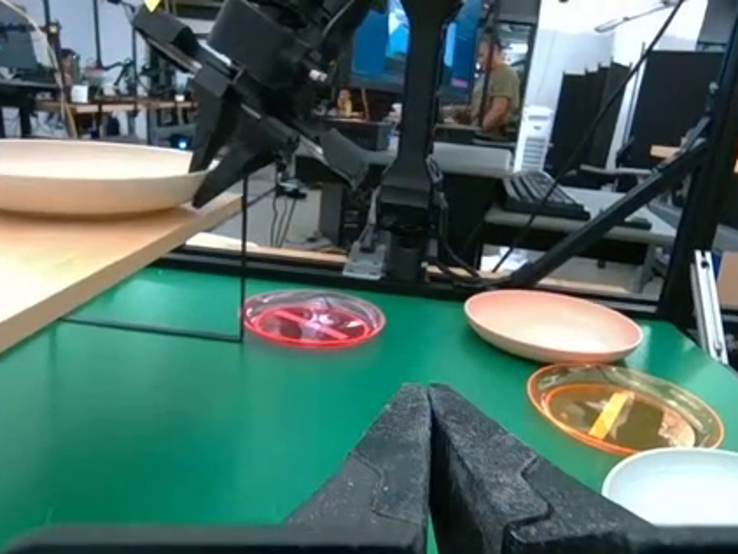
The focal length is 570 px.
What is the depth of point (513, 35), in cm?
323.1
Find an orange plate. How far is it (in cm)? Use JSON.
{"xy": [553, 329], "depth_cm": 67.7}
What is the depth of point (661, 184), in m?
0.711
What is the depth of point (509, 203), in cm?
107.8
